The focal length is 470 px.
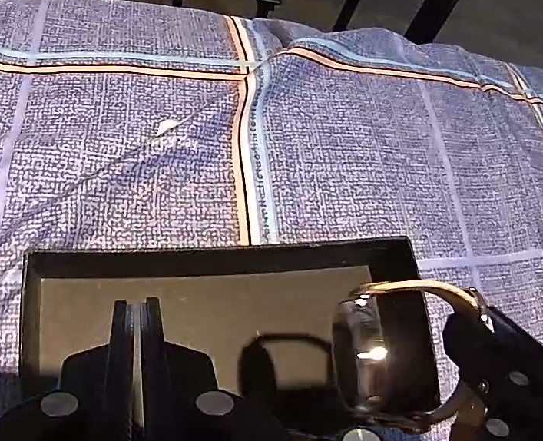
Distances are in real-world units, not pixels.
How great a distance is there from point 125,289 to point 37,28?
0.656 ft

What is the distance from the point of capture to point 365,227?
0.985 ft

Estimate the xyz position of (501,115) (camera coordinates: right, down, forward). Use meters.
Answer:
(0.214, -0.087, 0.384)

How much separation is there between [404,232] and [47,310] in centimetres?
22.3

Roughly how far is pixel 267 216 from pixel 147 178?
2.94 inches

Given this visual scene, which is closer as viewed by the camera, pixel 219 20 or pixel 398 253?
pixel 398 253

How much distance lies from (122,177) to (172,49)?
0.115 metres

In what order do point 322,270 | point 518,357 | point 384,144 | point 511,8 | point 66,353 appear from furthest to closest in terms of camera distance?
point 511,8 > point 384,144 > point 322,270 > point 66,353 > point 518,357

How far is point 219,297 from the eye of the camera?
0.816 feet

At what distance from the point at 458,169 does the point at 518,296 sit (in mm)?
107

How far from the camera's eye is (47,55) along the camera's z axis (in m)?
0.279

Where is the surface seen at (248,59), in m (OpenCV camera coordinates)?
(-0.013, -0.115, 0.327)

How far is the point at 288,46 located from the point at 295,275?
16.1 cm

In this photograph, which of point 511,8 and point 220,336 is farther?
point 511,8

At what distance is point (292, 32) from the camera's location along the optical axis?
0.348 m

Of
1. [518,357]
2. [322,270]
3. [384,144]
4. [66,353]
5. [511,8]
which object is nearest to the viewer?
[518,357]

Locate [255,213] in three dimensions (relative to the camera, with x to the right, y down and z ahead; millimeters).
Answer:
(-10, -4, 280)

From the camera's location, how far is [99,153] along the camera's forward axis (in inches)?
10.16

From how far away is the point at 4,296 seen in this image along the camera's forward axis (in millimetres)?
208

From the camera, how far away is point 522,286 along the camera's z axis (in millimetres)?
322

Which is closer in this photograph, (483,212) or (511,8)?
(483,212)

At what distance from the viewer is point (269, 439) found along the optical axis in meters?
0.076

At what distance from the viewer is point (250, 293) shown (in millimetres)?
256
